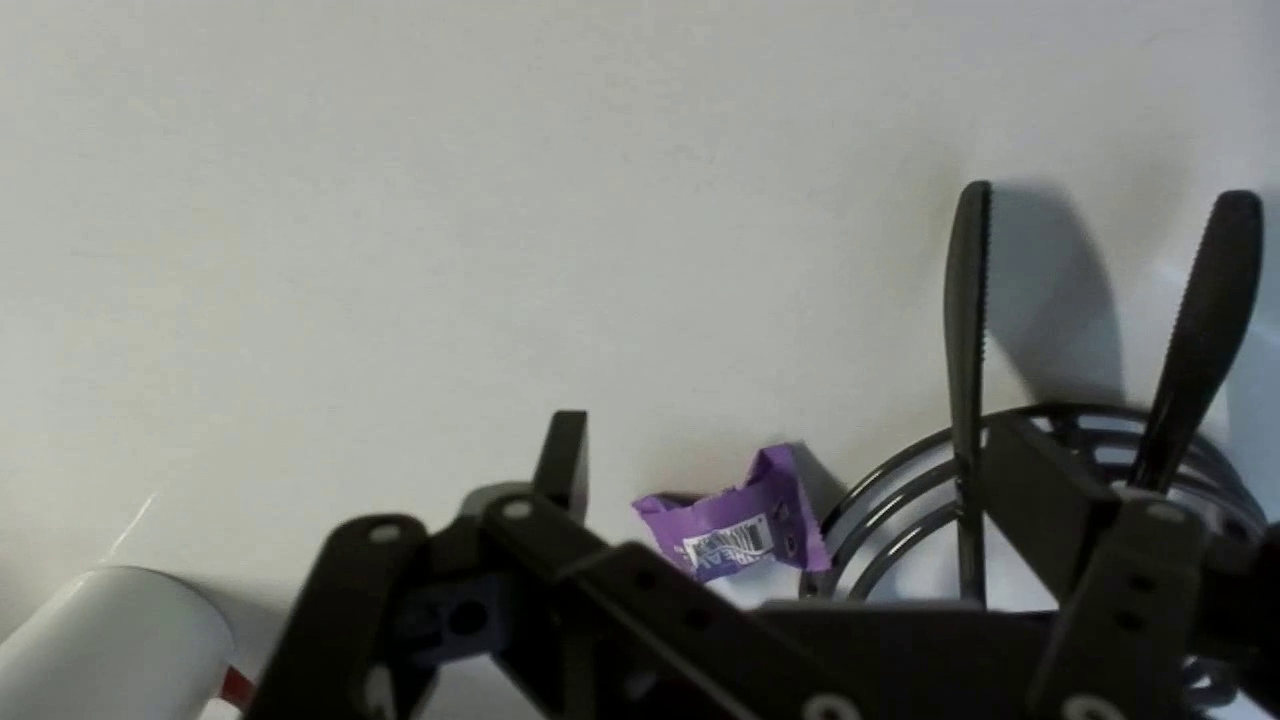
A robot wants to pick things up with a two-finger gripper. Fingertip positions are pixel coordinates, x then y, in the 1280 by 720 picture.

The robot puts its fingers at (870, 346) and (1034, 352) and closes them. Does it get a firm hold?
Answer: Yes

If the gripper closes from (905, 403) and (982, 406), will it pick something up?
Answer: Yes

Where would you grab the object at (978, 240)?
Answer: [[898, 401], [987, 409]]

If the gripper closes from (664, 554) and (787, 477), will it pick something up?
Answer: No

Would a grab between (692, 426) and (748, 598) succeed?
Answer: Yes

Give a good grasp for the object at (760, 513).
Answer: [[697, 455], [754, 573]]

